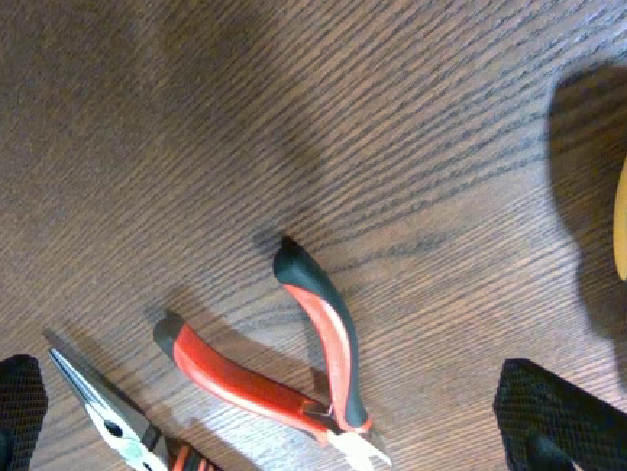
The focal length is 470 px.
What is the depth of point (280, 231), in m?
0.160
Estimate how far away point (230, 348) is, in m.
0.189
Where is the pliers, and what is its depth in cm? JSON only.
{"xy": [131, 434], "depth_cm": 20.6}
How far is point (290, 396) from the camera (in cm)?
18.8
